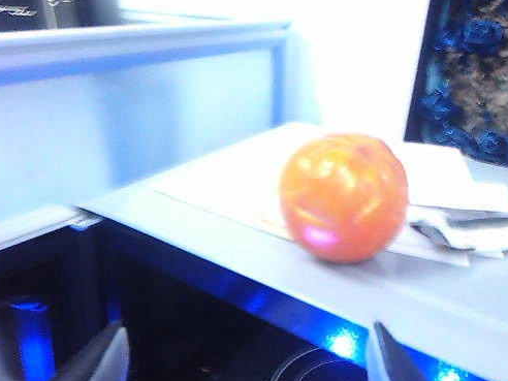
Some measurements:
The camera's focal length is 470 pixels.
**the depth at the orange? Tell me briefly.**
Maybe 0.248 meters.

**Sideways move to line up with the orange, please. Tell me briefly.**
Something like 0.034 meters right.

